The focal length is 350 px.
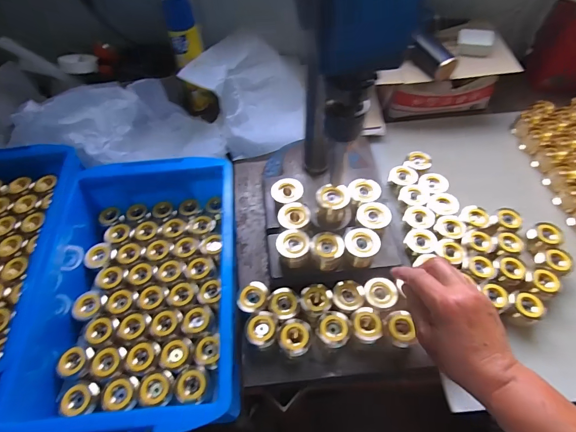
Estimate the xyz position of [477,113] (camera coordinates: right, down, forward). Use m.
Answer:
(0.381, -0.207, 0.713)

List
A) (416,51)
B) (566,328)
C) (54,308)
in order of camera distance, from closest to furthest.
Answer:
1. (54,308)
2. (566,328)
3. (416,51)

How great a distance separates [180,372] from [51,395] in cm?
15.7

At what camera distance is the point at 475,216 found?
0.54 m

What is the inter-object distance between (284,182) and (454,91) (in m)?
0.40

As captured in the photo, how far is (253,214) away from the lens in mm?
570

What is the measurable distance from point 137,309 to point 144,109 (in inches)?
14.75

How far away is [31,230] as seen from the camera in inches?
19.91

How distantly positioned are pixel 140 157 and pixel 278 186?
29.6 cm

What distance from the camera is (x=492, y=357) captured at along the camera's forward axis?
0.32 meters

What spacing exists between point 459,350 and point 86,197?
1.709 feet

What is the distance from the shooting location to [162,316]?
0.46 meters

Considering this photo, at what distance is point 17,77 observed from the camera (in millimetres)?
642

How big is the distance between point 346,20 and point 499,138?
58.9 cm

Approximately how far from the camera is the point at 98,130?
0.60 meters

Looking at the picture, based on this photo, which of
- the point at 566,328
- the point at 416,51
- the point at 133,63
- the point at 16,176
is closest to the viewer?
the point at 566,328

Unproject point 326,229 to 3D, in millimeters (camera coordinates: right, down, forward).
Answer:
(51, 18, 474)

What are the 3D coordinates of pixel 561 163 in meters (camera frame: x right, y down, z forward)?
(0.463, -0.090, 0.608)

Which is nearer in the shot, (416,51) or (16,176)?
(16,176)

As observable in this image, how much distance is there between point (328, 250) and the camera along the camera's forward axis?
17.72 inches

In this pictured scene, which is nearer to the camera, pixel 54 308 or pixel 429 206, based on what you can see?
pixel 54 308

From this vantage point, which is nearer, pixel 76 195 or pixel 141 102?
pixel 76 195

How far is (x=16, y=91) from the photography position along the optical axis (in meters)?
0.64
